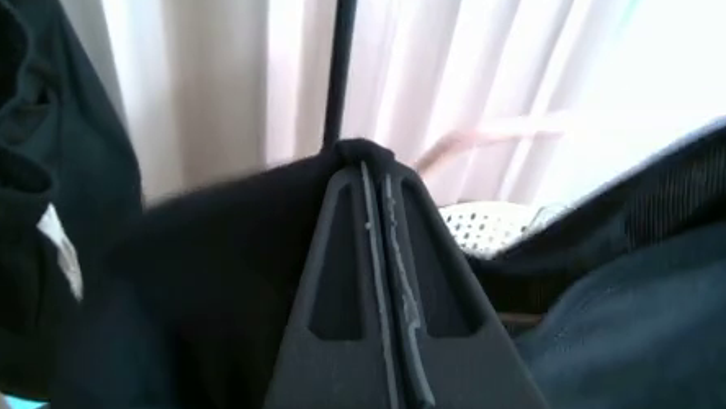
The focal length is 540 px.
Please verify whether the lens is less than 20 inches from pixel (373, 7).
no

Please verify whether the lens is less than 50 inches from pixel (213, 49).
yes

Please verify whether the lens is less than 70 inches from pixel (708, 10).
yes

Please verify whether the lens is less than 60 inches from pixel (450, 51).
yes

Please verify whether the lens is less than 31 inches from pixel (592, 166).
no

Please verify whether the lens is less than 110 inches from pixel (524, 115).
yes

